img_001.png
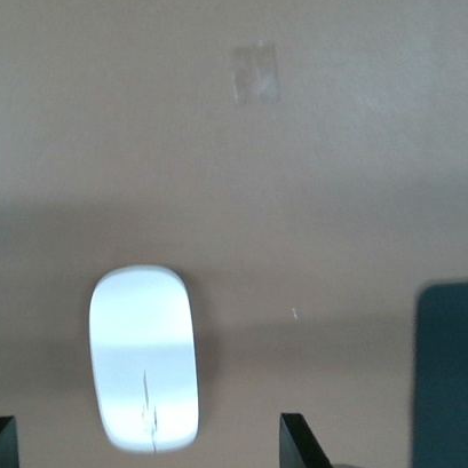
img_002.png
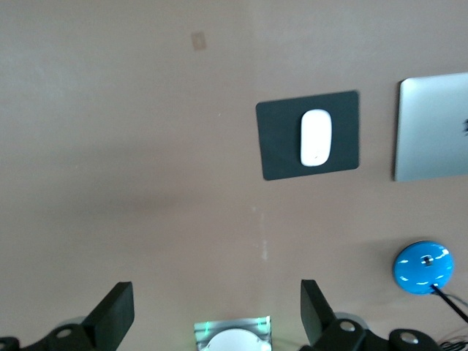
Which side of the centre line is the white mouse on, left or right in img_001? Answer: left
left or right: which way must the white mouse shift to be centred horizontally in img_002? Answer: left
